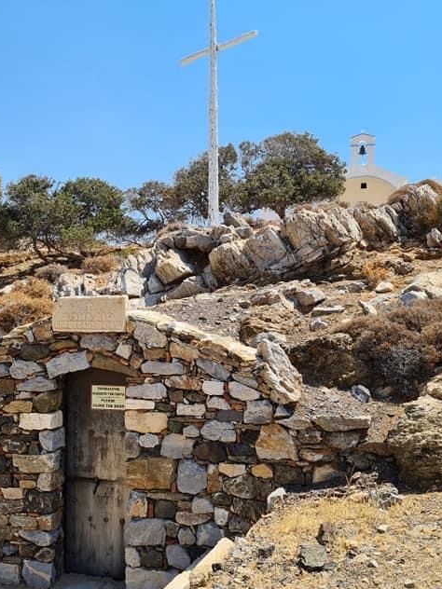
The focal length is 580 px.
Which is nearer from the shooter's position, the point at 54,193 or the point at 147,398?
the point at 147,398

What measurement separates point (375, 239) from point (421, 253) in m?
1.76

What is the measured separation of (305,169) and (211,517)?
83.5 feet

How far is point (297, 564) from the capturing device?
5.05m

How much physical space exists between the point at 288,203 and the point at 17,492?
22.7 meters

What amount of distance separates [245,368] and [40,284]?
1263 centimetres

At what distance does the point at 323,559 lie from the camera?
16.4 feet

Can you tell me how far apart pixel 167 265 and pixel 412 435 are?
35.8ft

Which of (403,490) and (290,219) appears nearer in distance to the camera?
(403,490)

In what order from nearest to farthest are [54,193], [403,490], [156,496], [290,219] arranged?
[403,490]
[156,496]
[290,219]
[54,193]

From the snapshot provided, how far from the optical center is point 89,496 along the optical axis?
8.16 meters

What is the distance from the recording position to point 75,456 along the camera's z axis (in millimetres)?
8180

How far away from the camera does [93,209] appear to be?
2829cm

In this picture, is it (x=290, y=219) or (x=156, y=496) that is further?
(x=290, y=219)

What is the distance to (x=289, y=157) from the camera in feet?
101

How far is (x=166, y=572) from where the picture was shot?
7306 millimetres

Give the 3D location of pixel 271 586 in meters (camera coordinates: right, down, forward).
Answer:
(0.41, 2.38, 4.79)

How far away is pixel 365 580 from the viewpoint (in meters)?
4.58

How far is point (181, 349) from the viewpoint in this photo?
7.21 metres

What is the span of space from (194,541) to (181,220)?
2357 centimetres

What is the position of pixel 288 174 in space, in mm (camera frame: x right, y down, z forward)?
(3430, -6093, 29350)

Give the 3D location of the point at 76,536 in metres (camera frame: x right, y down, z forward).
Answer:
(-2.02, 3.39, 8.21)

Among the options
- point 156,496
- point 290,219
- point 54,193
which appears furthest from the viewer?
point 54,193
